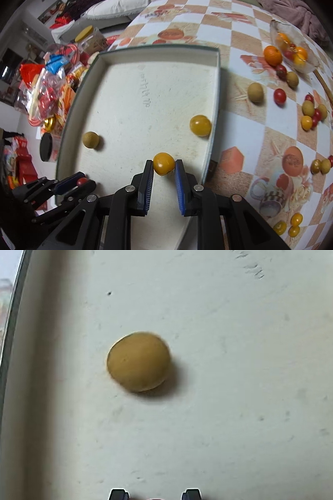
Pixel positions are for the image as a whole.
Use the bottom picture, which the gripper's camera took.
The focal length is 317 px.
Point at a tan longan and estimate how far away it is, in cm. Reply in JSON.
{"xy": [138, 360], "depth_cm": 12.3}
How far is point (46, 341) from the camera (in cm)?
14.5
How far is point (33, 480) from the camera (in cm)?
12.9
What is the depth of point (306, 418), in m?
0.15
